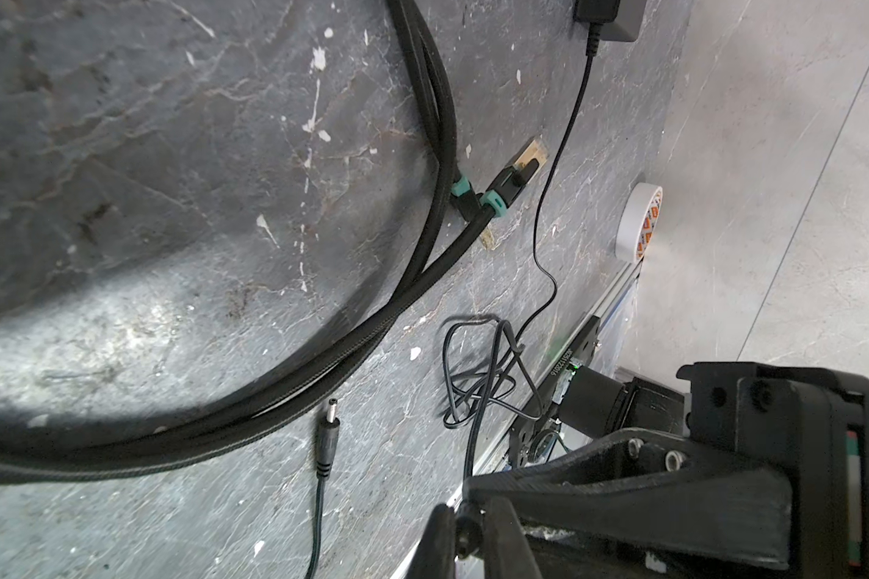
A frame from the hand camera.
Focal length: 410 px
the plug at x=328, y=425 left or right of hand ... left
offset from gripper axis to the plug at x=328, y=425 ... left by 57 mm and down by 33 mm
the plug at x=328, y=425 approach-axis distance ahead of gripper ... 67 mm
